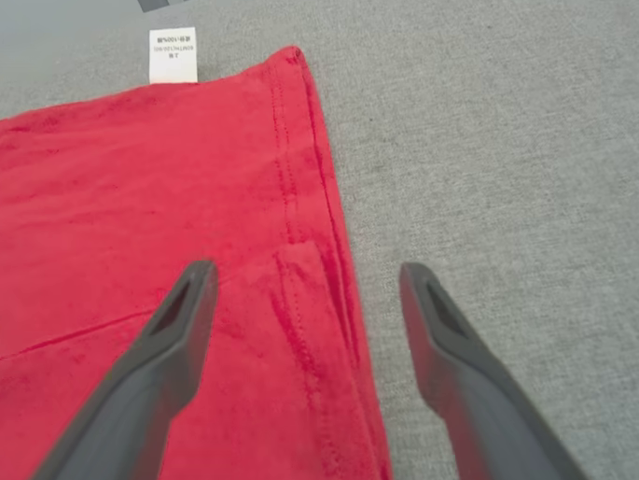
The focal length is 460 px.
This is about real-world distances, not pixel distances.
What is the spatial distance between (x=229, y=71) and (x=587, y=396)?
22.9cm

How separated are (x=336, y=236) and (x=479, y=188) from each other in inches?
2.31

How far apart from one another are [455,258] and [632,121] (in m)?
0.099

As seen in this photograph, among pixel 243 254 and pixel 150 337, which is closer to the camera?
pixel 150 337

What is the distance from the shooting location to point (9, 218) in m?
0.213

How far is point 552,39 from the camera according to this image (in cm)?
23.1

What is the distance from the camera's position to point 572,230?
0.166 m

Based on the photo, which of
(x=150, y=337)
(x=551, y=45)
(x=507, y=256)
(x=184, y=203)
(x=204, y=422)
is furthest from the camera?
(x=551, y=45)

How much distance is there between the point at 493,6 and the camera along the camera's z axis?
0.258 meters

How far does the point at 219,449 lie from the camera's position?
0.137 m

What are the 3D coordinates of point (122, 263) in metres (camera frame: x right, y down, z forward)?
(-0.081, 0.010, 0.185)

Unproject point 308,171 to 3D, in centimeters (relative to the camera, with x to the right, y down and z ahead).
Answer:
(-0.5, -2.9, 19.5)

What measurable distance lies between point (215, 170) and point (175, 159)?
0.95 inches

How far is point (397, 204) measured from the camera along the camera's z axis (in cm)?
18.3

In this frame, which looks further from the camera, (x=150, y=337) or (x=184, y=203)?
(x=184, y=203)

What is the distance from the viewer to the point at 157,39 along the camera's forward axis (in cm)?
24.7

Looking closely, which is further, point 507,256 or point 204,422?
point 507,256

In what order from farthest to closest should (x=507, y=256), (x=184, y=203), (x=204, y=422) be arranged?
(x=184, y=203), (x=507, y=256), (x=204, y=422)

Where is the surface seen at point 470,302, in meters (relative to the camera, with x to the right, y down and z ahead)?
(0.050, 0.021, 0.156)

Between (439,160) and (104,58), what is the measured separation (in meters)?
0.248

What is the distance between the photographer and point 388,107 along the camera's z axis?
21.7 centimetres

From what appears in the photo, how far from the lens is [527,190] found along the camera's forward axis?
177mm

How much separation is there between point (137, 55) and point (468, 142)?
22.6 cm
